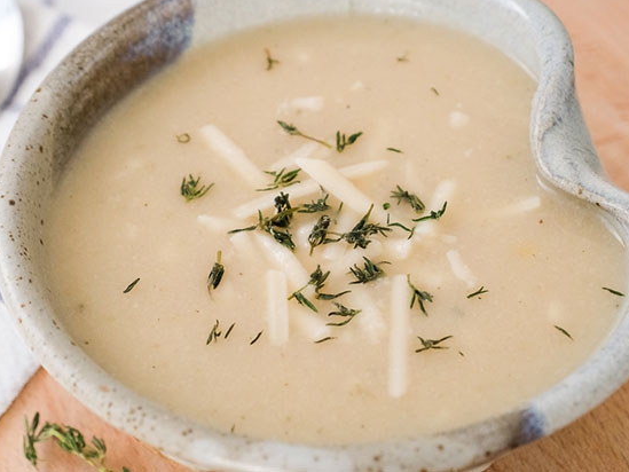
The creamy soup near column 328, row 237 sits 13.2 in from the camera.
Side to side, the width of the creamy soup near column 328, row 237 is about 4.8 in.
